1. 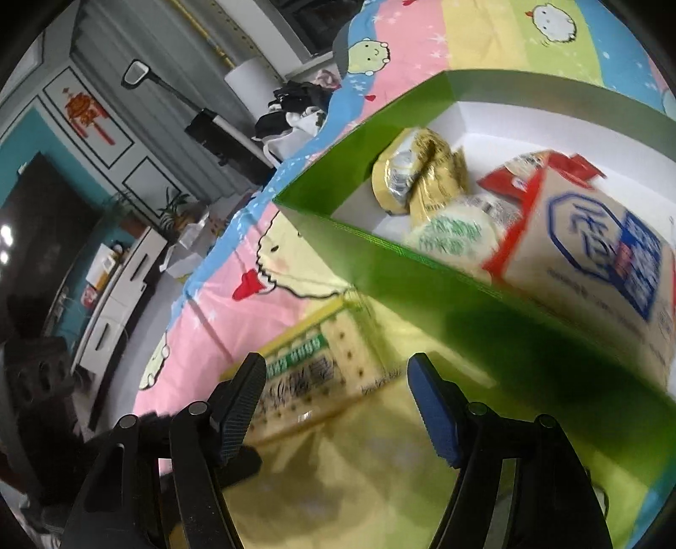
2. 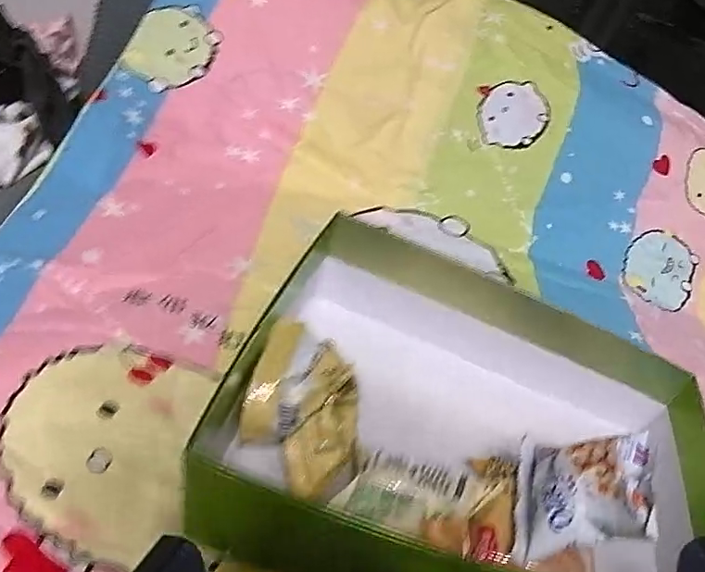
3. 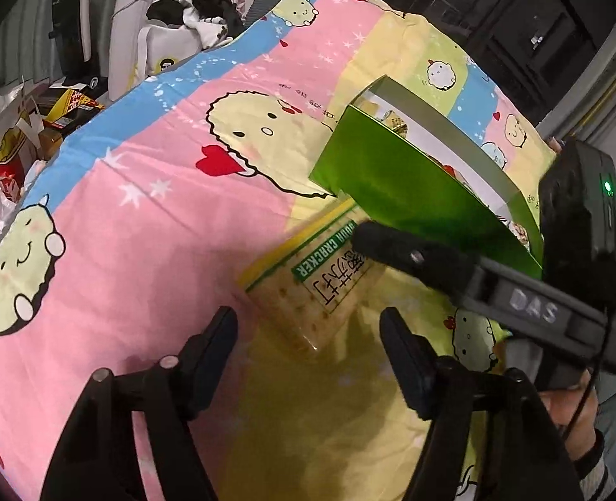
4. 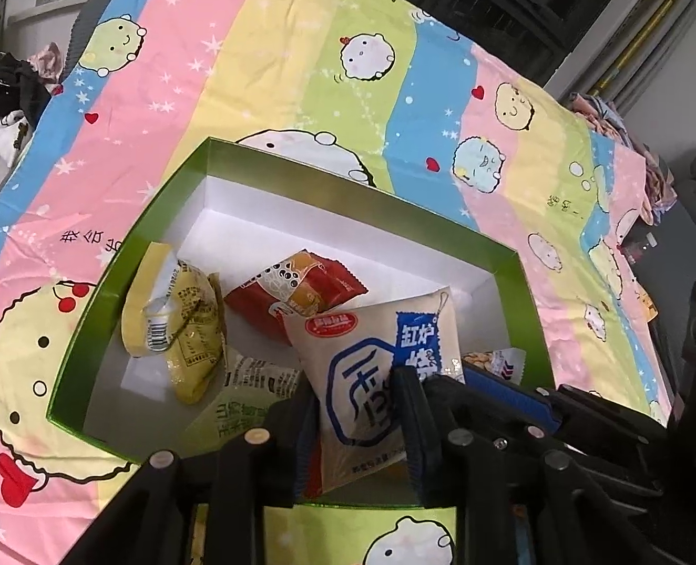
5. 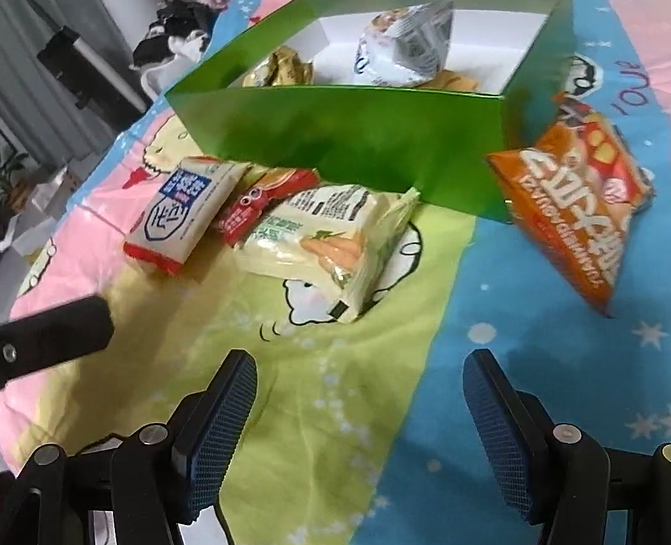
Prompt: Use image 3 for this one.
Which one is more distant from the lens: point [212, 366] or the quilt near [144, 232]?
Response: the quilt near [144, 232]

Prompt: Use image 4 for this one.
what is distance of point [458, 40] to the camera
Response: About 395 mm.

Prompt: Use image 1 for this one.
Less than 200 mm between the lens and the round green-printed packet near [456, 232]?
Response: Yes.

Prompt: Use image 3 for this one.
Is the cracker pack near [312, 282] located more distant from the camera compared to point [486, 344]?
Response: No.

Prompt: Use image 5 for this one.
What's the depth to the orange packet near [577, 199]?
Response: Close to 123 mm.

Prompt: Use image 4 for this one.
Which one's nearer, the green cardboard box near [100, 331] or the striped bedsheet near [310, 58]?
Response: The green cardboard box is closest.

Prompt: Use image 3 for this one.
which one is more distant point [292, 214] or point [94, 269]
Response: It's point [292, 214].

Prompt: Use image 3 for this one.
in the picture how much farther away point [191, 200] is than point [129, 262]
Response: I'd say 32 mm.

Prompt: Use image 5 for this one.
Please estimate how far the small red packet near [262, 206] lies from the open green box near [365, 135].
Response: The distance is about 66 mm.

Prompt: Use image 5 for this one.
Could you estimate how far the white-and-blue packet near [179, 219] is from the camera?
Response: It's about 236 mm away.

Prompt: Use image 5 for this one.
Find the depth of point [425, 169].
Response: Around 184 mm.

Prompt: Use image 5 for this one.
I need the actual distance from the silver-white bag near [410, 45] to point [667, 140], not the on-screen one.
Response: Somewhere around 166 mm.

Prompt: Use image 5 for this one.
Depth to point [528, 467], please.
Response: Approximately 66 mm.

